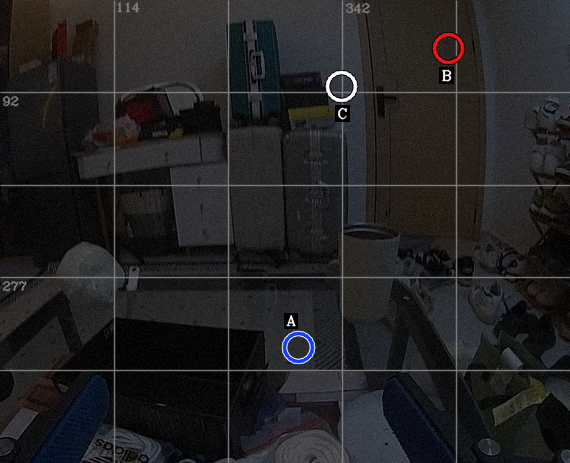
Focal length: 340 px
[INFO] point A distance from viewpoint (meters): 0.43
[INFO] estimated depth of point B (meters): 1.92
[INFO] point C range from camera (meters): 2.06
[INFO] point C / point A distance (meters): 2.01
